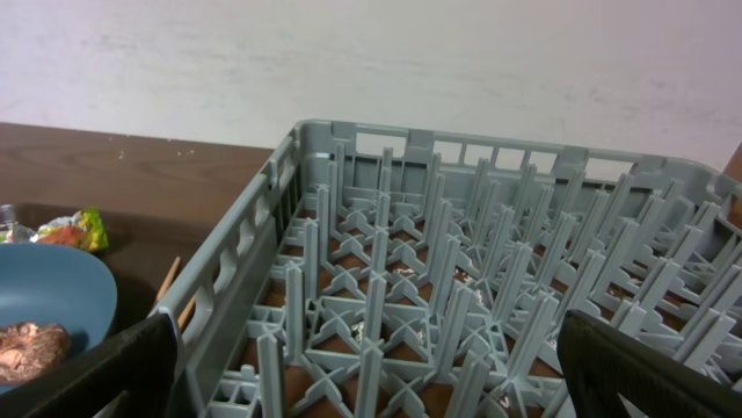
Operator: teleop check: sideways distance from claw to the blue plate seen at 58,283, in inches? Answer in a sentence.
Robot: To line the gripper up with the blue plate seen at 58,283, it needs to move 9.4in left.
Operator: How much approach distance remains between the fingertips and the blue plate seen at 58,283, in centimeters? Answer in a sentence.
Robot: Ignoring sideways offset, the blue plate seen at 58,283 is ahead of the fingertips along the gripper's pointing direction by 16.3cm.
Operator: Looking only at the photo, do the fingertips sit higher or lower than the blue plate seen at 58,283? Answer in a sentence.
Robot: In the photo, the fingertips appear lower than the blue plate seen at 58,283.
